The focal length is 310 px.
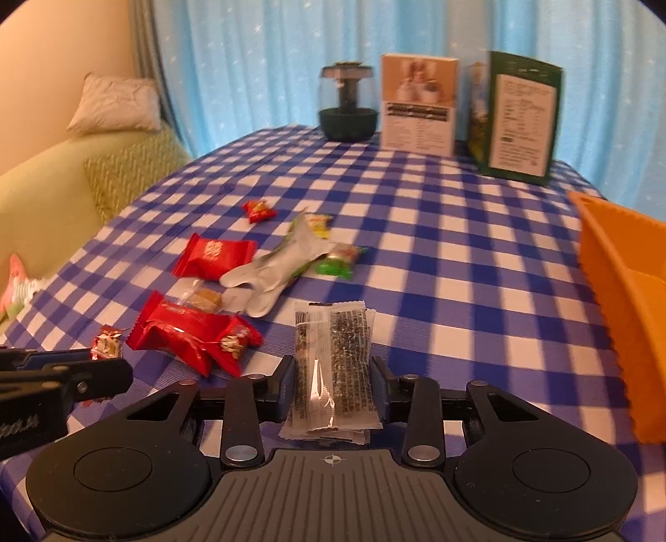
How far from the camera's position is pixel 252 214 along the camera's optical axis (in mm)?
327

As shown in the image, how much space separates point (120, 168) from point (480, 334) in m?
1.271

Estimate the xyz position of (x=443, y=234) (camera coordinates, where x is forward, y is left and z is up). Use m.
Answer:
(0.301, -0.114, 0.055)

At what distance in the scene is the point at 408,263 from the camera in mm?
267

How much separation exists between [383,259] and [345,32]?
790 mm

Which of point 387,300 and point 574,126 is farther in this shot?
point 574,126

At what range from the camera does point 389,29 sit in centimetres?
60.6

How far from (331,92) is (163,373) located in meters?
0.595

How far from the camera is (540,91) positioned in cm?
30.9

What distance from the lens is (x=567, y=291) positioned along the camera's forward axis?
0.742ft

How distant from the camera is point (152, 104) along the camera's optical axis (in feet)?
3.432

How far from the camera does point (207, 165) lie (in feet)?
1.688

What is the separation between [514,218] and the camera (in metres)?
0.321

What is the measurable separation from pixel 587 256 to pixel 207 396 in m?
0.326

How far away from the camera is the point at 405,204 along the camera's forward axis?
0.349 metres

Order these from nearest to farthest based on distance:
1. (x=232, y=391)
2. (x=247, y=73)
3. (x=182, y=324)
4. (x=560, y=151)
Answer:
(x=232, y=391) → (x=182, y=324) → (x=560, y=151) → (x=247, y=73)

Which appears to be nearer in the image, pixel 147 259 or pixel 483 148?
pixel 147 259

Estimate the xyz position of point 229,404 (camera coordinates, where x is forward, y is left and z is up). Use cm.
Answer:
(7.7, 2.8, -3.1)

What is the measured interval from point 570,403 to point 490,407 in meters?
0.143

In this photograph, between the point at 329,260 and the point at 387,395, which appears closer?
the point at 387,395

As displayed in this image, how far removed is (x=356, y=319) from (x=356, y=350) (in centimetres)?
1.7

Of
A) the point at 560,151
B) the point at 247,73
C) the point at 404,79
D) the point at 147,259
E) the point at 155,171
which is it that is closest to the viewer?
the point at 147,259

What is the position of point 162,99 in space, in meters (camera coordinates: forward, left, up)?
(1.115, 0.807, 0.896)
